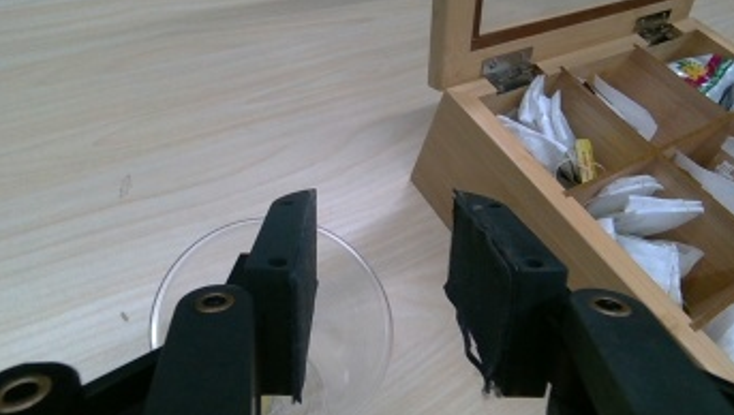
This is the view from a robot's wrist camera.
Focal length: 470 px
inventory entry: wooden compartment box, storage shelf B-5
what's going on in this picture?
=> a black two-fingered gripper is held open over a round clear glass, next to an open wooden box with compartments full of mostly white packets.
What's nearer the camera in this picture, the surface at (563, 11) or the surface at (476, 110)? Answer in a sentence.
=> The surface at (476, 110) is in front.
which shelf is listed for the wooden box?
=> shelf B-5
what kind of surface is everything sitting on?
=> it's a pale surface with a light wood grain.
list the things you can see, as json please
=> ["black gripper fingers", "clear round glass", "open wooden box with compartments", "white packets", "small yellow tag", "colorful packet"]
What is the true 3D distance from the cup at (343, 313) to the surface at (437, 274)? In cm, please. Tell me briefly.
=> 6.0 cm or so.
